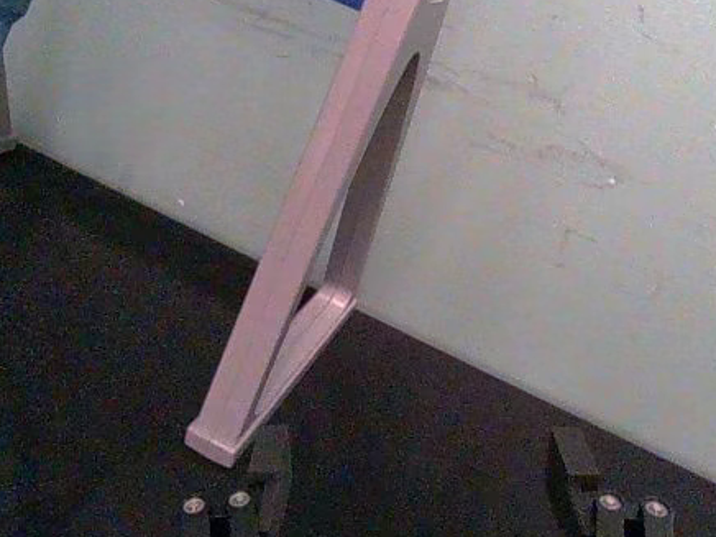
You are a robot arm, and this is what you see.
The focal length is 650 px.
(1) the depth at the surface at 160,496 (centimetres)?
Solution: 28
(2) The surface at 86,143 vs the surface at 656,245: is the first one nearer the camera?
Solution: no
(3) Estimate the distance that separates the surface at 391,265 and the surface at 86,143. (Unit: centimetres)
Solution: 24
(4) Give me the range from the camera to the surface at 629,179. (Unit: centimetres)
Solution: 37
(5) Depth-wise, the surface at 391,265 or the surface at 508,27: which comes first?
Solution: surface at 508,27
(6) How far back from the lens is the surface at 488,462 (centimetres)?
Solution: 36
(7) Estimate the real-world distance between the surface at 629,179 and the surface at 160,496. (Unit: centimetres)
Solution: 30
